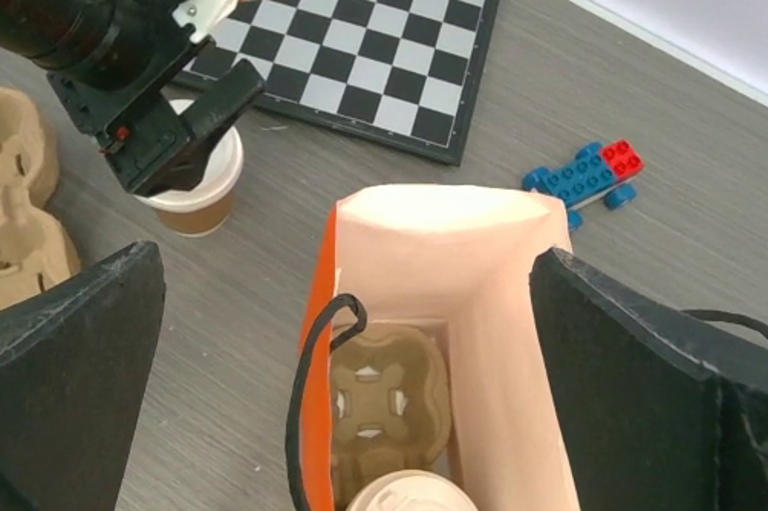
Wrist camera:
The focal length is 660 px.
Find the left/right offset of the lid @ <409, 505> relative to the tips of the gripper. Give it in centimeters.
3.2 centimeters right
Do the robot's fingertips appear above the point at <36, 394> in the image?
yes
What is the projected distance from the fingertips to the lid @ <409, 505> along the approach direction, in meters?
0.017 meters
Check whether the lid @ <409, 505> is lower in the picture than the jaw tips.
yes
